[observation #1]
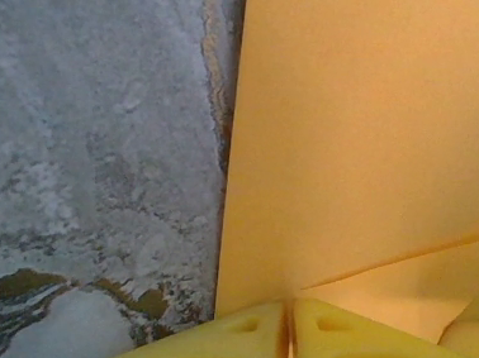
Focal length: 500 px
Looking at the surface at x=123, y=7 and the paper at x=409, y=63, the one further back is the paper at x=409, y=63.
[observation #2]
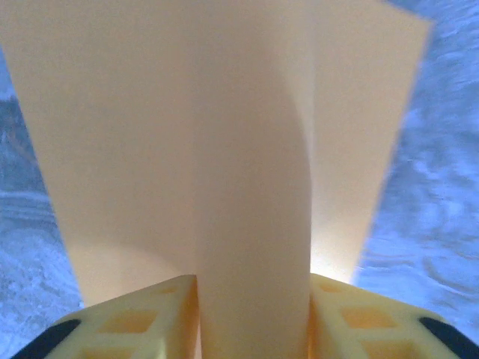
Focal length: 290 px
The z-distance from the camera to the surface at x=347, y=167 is 120 mm.
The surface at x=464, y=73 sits 118 mm from the camera.
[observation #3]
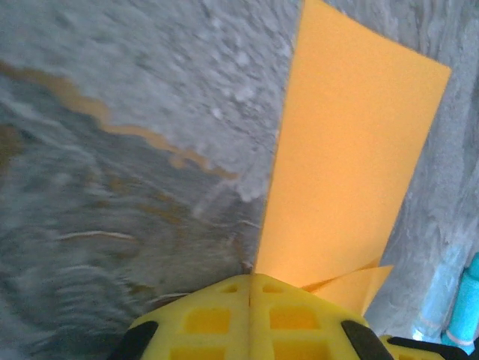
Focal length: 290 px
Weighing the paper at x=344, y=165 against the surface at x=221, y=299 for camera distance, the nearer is the surface at x=221, y=299.
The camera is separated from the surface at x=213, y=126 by 67 mm.
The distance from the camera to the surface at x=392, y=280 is 202 mm.
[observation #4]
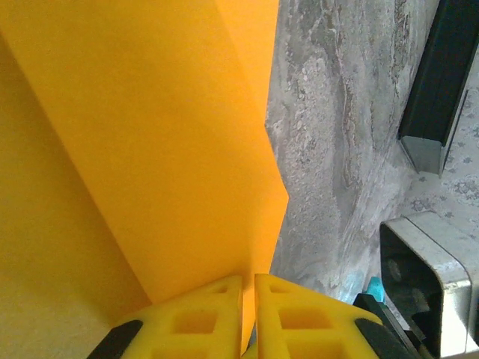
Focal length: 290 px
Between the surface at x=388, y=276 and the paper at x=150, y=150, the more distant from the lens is the surface at x=388, y=276.
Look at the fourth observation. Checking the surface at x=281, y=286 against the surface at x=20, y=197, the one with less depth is the surface at x=20, y=197.
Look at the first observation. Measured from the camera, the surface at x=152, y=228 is 74 mm away.
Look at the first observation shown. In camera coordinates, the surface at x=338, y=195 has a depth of 91 mm.
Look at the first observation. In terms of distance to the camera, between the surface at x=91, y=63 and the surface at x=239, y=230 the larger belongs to the surface at x=239, y=230.
